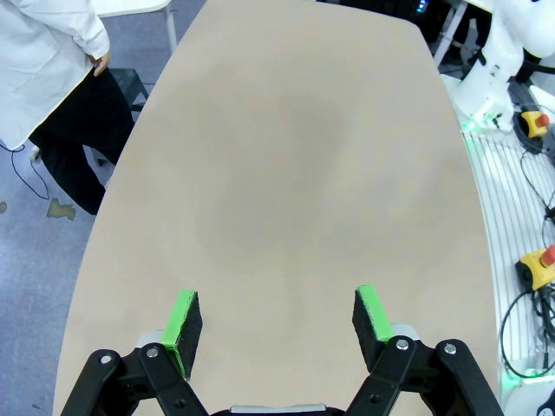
Give the range difference of the surface at x=159, y=24 relative to the surface at x=525, y=198.
a. 1.512 m
b. 0.796 m
a. 1.512 m
From where the camera stands, is the surface at x=131, y=17 or the surface at x=155, y=315 closer?
a. the surface at x=131, y=17
b. the surface at x=155, y=315
b. the surface at x=155, y=315
Answer this for the image: the surface at x=87, y=218 closer to the camera than the surface at x=325, y=357?
a. Yes
b. No
b. No
Estimate, in the real 3D scene, the distance from the surface at x=131, y=17 to the surface at x=525, y=198.
a. 3.083 m
b. 5.293 m
c. 1.796 m
d. 1.046 m
a. 3.083 m
